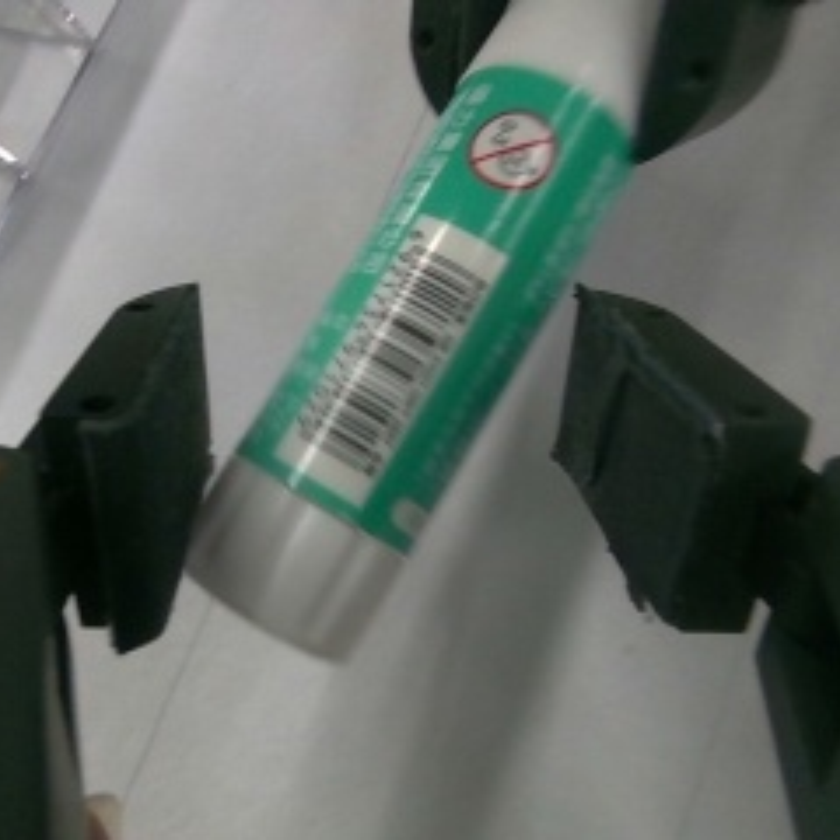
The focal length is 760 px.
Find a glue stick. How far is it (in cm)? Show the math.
Pixel: (334, 481)
Opposite edges: (359, 256), (523, 351)
Span in pixels = √((523 − 359)² + (351 − 256)²) = 190 px
Physical span ≈ 2.3 cm
Depth = focal length × physical span / span in pixels = 760 × 2.3 / 190 = 9.2 cm
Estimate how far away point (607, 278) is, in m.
0.148
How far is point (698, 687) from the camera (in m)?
0.125
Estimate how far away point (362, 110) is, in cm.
17.7
